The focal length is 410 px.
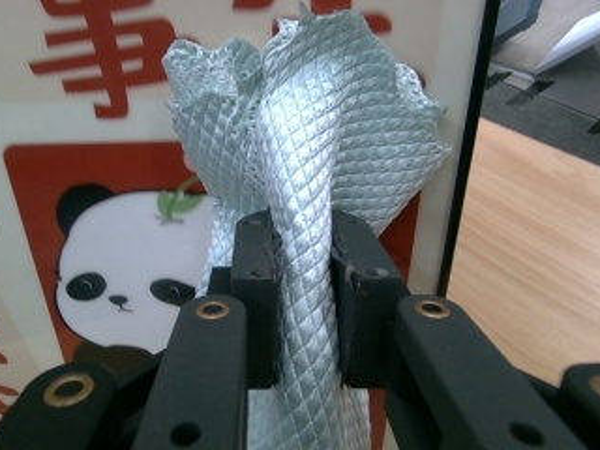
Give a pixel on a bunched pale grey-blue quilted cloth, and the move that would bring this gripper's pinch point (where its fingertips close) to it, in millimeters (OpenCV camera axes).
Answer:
(310, 141), offset (3, -23, -32)

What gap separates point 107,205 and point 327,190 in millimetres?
80

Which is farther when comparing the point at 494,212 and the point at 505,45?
the point at 505,45

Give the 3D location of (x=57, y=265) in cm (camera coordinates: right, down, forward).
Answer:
(-8.8, 1.5, 14.0)

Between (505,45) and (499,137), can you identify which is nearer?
(499,137)

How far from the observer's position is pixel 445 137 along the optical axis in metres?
0.093

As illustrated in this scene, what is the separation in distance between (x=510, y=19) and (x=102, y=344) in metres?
1.860

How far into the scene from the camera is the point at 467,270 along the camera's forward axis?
0.281 metres

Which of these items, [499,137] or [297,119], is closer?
[297,119]

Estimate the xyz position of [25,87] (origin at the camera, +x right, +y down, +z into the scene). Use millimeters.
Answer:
(-77, -39, 107)

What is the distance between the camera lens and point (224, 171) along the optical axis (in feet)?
0.297

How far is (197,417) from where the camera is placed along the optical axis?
0.047 m

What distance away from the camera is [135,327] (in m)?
0.155

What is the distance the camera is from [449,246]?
0.448 feet

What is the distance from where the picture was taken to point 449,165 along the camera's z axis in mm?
98

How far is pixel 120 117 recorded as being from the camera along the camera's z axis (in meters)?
0.111

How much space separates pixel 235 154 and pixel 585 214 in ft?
1.009

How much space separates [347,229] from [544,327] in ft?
0.721
